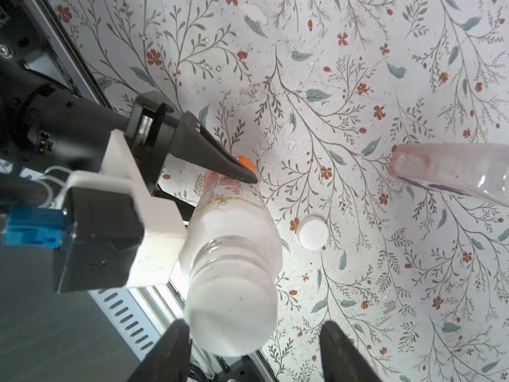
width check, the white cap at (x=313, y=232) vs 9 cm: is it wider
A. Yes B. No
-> B
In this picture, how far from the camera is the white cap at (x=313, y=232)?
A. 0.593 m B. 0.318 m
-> B
